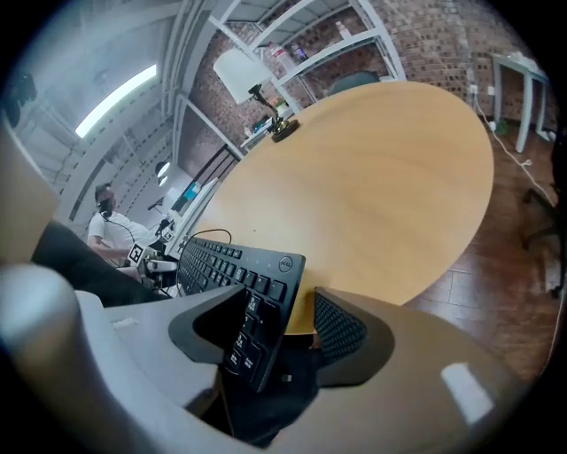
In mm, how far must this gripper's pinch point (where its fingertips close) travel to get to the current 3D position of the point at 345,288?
62

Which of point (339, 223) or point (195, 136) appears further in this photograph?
point (195, 136)

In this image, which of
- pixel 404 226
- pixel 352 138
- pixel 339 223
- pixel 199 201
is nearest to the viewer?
pixel 404 226

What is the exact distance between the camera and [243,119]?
7.134 ft

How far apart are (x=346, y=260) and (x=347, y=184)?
0.097 metres

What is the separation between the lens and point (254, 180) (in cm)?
38.9

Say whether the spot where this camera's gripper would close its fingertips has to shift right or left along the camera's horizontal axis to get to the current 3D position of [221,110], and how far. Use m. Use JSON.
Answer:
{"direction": "left", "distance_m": 1.181}

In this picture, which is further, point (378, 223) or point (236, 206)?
point (236, 206)

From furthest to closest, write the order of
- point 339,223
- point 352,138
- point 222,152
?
point 222,152 → point 352,138 → point 339,223

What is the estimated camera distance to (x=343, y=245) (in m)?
0.115

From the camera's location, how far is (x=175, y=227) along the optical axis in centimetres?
115.4

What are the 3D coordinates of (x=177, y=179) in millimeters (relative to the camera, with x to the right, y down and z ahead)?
(-4903, -2030, 5305)

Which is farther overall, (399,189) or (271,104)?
(271,104)

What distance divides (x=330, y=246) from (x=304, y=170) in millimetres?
169

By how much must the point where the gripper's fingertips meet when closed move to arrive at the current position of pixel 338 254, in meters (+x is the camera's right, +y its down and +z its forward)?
(0.059, -0.024, 0.005)

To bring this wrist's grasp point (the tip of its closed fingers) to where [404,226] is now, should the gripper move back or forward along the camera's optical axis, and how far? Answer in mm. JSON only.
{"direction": "back", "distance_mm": 19}

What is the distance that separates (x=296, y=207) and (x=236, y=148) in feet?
11.197

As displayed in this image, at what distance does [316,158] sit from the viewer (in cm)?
24.1

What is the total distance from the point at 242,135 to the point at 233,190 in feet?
9.270

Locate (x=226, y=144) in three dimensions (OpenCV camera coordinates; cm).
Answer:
(-131.5, -190.6, 286.7)

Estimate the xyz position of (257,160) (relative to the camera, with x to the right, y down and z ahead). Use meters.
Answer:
(-0.097, -0.265, 0.537)

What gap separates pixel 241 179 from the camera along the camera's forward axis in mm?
507

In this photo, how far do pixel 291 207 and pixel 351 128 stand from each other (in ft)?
0.748

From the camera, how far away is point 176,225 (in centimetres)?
118.7

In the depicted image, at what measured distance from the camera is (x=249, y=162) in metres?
0.610

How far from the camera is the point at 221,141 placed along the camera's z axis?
3.025 metres

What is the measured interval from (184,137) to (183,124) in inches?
27.72
